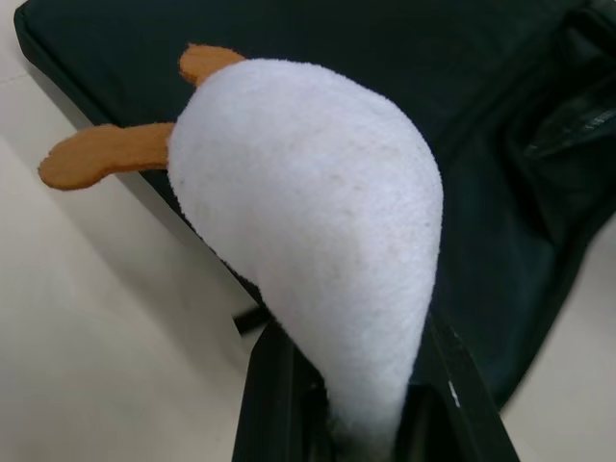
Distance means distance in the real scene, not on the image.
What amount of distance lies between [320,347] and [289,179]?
25 mm

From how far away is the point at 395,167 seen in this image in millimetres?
56

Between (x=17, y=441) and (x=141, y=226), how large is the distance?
0.287 feet

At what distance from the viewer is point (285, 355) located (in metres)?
0.064

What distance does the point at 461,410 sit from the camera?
2.18 inches

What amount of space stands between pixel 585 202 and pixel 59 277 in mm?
279

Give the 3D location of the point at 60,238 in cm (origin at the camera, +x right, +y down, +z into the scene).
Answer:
(-10.6, 0.2, 16.1)

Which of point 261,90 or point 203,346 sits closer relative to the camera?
point 261,90

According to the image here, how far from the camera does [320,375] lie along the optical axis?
2.39 inches

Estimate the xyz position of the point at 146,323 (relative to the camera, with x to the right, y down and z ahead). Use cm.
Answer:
(-6.4, 3.6, 15.1)

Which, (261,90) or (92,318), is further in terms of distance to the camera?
(92,318)

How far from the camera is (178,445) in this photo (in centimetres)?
13.2

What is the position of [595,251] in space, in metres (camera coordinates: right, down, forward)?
(0.163, 0.010, 0.210)

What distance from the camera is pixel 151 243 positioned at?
0.168 m

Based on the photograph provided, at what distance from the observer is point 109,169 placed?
0.086m

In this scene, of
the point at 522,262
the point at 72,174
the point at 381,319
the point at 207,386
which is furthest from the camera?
the point at 522,262

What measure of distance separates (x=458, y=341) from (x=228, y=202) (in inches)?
1.81

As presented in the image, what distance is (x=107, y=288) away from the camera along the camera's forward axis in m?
0.155

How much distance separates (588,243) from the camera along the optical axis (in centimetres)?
21.2

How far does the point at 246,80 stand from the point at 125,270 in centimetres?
12.4

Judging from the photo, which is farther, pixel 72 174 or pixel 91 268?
pixel 91 268

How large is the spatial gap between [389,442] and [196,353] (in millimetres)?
104

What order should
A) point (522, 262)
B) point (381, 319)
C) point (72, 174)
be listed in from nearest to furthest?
point (381, 319)
point (72, 174)
point (522, 262)
